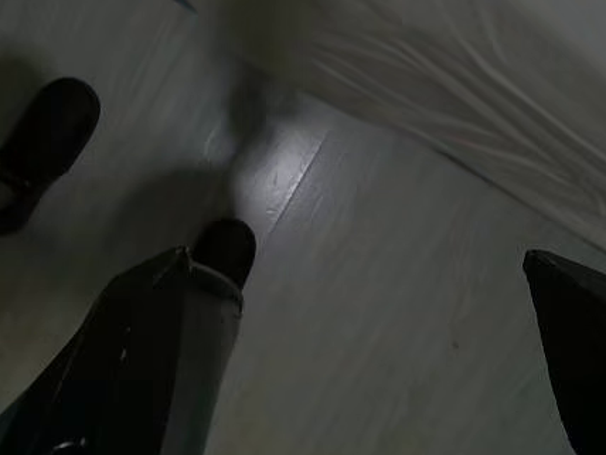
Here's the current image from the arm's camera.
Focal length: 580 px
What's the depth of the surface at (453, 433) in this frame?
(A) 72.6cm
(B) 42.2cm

A

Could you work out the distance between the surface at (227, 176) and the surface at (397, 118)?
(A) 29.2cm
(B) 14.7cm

A

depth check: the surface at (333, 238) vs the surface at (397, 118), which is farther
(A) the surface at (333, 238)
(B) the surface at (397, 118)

A

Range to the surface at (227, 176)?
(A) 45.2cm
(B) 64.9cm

B

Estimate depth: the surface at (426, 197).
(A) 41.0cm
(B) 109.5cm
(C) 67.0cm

C

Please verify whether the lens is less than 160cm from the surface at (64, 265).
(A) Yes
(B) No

A

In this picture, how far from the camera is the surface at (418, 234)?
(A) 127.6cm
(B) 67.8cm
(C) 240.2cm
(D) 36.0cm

B

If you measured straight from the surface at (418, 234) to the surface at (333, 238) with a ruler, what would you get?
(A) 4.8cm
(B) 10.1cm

B

